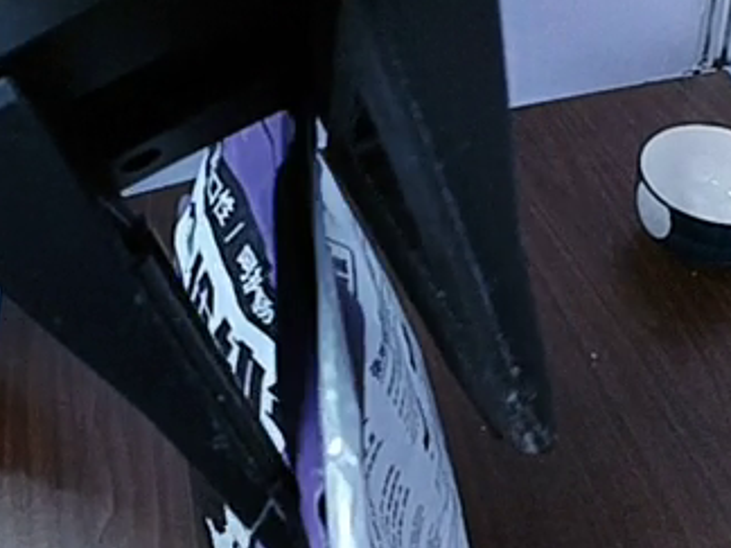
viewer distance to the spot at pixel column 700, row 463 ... 414 millimetres
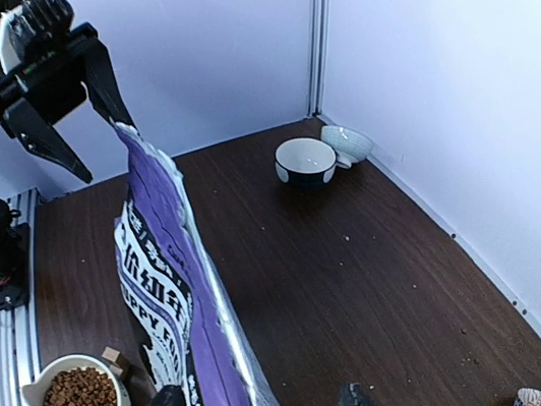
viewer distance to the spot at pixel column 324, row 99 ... 861 millimetres
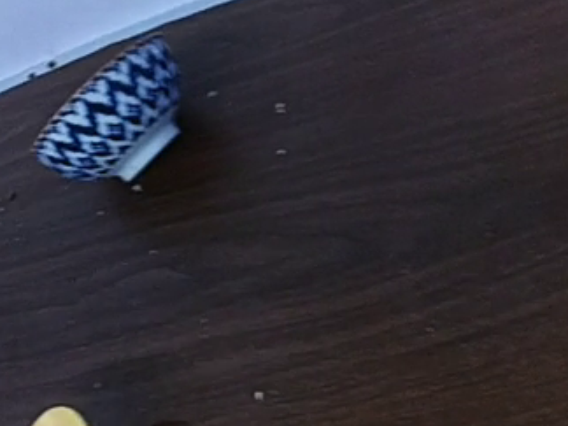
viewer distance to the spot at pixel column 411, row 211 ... 325 millimetres
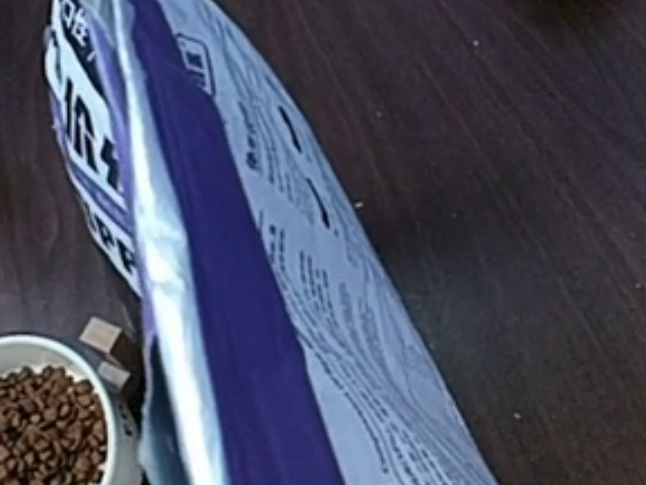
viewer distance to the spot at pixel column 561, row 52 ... 495 millimetres
